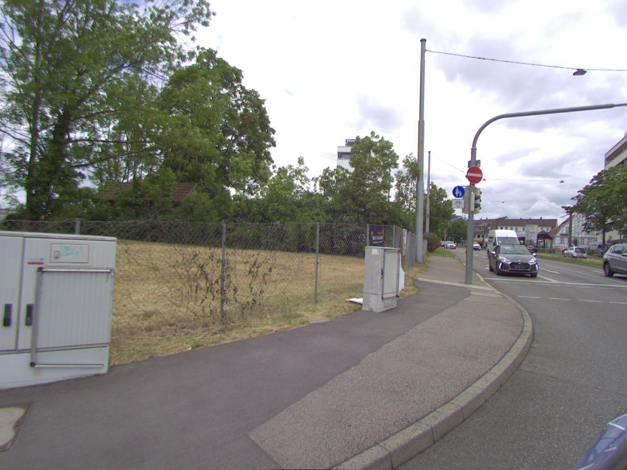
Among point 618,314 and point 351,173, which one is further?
point 351,173

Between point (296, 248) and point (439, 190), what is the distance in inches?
1367

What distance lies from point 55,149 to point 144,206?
641cm

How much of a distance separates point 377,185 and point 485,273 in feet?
21.7

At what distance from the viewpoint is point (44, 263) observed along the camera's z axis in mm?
3634

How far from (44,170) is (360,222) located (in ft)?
48.4

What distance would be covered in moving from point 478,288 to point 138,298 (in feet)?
30.4

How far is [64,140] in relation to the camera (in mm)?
17268

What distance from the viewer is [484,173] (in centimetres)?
1339

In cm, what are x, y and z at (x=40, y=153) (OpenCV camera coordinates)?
(-1205, -344, 1696)

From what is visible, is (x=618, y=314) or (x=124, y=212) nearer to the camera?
(x=618, y=314)

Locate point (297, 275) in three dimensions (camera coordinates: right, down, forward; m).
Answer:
(-0.43, 1.05, 10.55)

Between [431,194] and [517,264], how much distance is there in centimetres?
3417

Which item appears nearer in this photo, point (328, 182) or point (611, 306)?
point (611, 306)

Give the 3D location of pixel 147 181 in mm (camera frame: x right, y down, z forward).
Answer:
(-10640, -3321, 24740)

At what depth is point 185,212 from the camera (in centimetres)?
2349

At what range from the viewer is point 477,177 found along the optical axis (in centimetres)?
1324

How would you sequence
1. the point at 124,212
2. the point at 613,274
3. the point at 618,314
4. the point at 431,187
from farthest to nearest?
1. the point at 431,187
2. the point at 124,212
3. the point at 613,274
4. the point at 618,314

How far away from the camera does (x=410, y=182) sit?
832 inches

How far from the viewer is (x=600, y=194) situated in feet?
177

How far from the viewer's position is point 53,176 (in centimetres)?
1711

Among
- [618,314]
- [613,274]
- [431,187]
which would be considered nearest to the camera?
[618,314]

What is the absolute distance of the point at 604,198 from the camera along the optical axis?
176 ft
